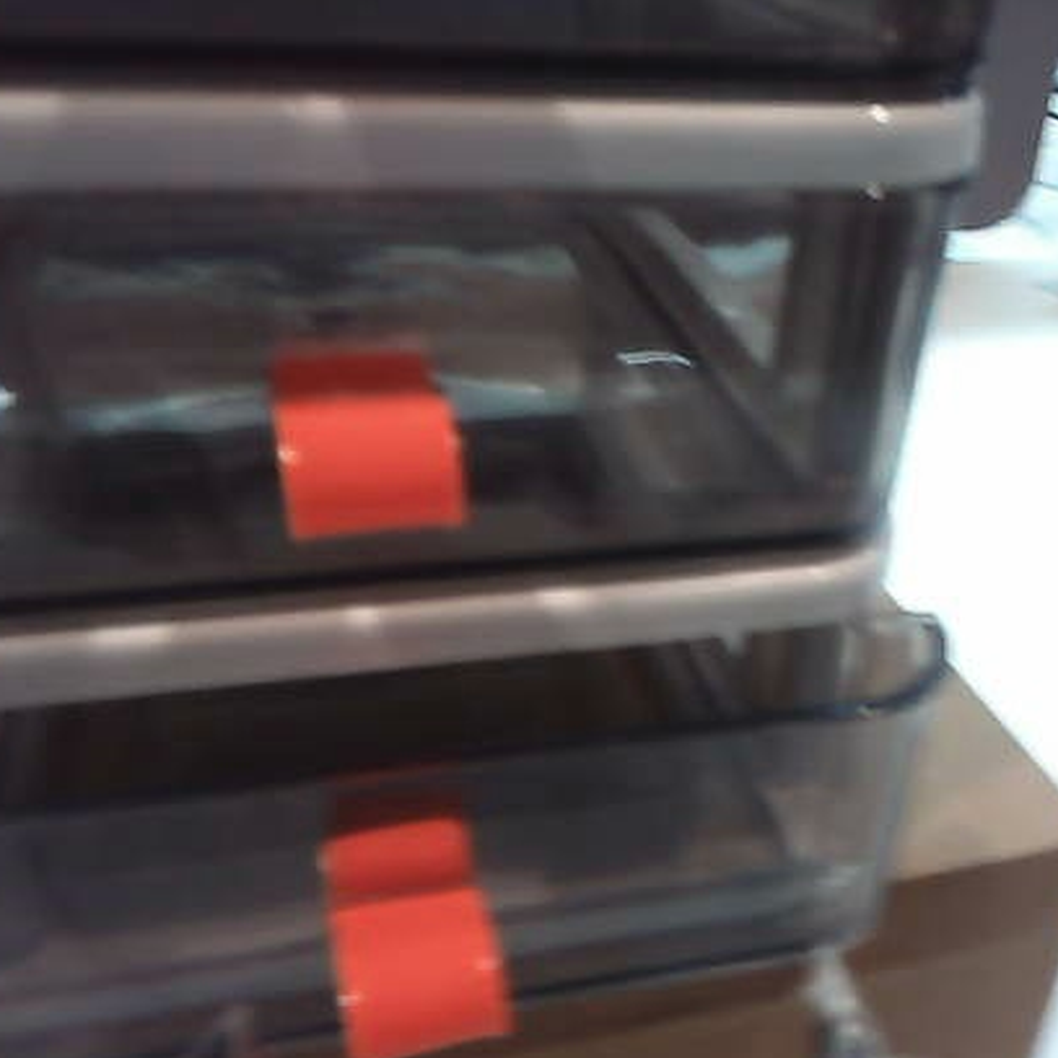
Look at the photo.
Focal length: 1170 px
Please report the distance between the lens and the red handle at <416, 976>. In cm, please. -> Depth: 13.0 centimeters.
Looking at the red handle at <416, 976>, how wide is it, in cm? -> Maybe 1.8 centimeters.
